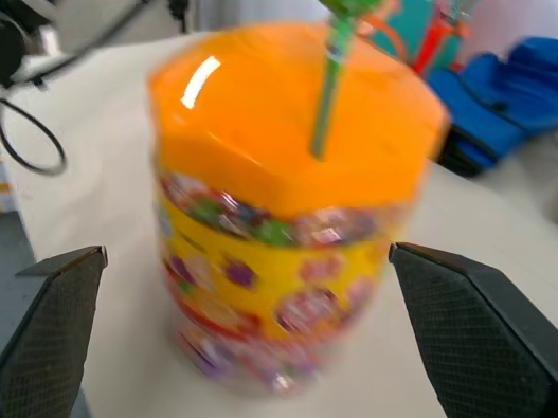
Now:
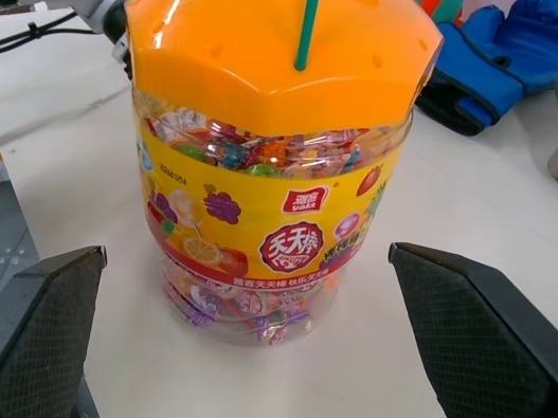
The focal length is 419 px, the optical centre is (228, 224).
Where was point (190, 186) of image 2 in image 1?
[208, 254]
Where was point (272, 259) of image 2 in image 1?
[285, 320]
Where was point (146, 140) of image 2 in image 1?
[166, 208]
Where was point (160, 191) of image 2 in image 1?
[177, 254]
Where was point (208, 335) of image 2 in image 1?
[218, 386]
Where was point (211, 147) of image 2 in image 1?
[229, 220]
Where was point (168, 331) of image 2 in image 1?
[179, 382]
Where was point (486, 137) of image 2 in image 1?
[486, 178]
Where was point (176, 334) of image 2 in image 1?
[187, 385]
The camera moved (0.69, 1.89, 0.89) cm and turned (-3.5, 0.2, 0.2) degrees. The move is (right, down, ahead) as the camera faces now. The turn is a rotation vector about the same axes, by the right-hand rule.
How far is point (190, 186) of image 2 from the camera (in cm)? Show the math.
Same point in image 1: (208, 254)
Lens distortion: small
With the camera's turn undone = (208, 254) rotated by (3.5, -0.2, -0.2) degrees = (207, 228)
Shift in y = 228 - 186 = 42 px
Pixels from centre = 228 - 224 = 4 px
Depth = (focal length × move down - pixels from centre × move ahead) / shift = (419 × 1.89 - 4 × 0.89) / 42 = (791.91 - 3.56) / 42 = 788.35 / 42 = 18.8 cm
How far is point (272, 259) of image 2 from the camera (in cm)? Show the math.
Same point in image 1: (285, 320)
Lens distortion: small
With the camera's turn undone = (285, 320) rotated by (3.5, -0.2, -0.2) degrees = (283, 293)
Shift in y = 293 - 259 = 34 px
Pixels from centre = 293 - 224 = 69 px
Depth = (focal length × move down - pixels from centre × move ahead) / shift = (419 × 1.89 - 69 × 0.89) / 34 = (791.91 - 61.41) / 34 = 730.5 / 34 = 21.5 cm
